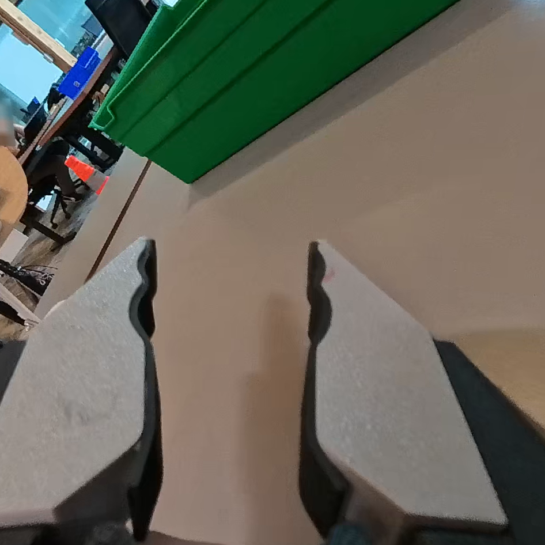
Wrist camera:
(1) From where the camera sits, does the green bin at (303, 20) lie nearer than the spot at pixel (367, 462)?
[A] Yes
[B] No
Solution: B
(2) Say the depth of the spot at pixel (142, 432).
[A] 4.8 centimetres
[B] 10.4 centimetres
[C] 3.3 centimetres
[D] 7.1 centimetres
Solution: D
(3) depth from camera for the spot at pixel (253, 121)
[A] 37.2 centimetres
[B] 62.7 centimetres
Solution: A
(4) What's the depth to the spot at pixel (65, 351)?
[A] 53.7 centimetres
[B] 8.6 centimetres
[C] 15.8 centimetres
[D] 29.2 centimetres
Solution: B
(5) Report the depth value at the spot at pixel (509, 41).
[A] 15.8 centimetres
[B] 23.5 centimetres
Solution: B
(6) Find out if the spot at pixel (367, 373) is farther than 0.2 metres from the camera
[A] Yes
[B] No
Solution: B
